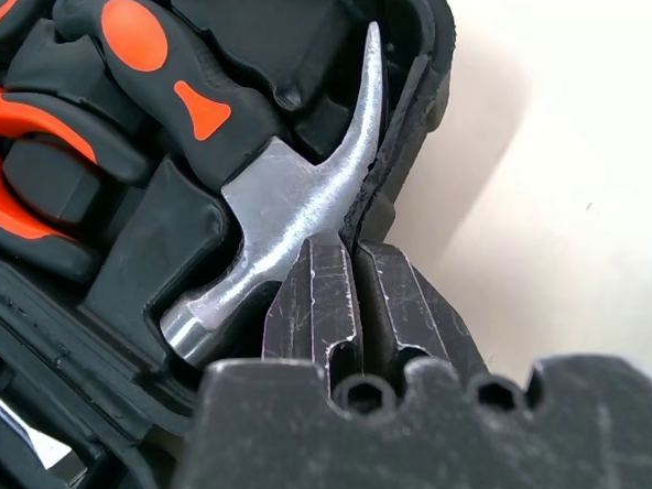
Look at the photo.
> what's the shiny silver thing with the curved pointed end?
a hammer head
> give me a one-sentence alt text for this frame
A dark gripper reaches toward the edge of a black moulded case holding tools with black and orange grips.
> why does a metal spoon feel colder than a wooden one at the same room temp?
Metal conducts heat away from your hand faster than wood does.
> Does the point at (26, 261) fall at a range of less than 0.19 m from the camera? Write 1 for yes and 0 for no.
1
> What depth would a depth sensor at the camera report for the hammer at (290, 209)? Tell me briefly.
Roughly 0.098 m from the viewpoint.
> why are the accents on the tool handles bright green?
They're orange, not green.
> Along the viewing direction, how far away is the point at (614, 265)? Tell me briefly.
Approximately 0.120 m.
